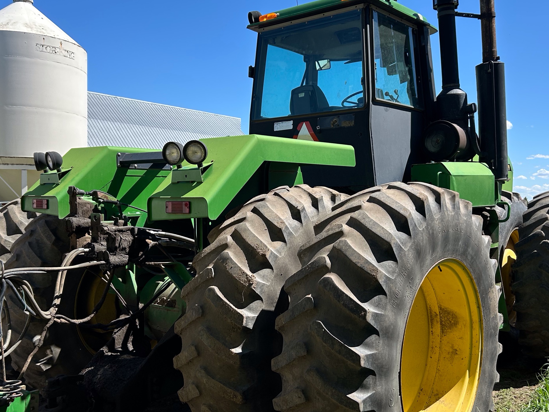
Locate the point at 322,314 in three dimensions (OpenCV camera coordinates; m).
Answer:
(0.18, 0.41, 2.08)

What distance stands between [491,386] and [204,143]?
2.04 metres

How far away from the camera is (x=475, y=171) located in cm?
417

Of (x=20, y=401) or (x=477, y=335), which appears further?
(x=477, y=335)

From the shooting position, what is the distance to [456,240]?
270 centimetres

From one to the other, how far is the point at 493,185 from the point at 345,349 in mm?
2882

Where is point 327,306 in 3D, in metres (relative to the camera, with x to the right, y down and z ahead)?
(0.20, 0.38, 2.09)

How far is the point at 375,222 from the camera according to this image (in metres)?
2.26

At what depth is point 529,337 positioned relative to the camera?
4.50 m

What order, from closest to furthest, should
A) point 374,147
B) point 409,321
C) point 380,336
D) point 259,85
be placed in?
point 380,336 < point 409,321 < point 374,147 < point 259,85

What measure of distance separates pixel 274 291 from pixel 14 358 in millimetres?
2352

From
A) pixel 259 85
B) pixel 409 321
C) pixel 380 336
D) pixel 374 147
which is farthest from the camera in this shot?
pixel 259 85

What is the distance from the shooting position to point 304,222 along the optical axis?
2533mm

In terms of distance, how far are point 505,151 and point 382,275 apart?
2.92 m

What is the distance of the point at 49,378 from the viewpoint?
368 cm

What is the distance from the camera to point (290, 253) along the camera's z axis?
242 centimetres

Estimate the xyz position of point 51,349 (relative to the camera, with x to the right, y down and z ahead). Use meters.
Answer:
(-1.52, 0.97, 3.74)

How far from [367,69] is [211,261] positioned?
197 cm

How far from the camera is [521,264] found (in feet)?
15.1

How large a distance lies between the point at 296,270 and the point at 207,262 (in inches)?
15.6

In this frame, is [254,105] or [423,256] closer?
[423,256]

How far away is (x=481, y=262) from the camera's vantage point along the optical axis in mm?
2932
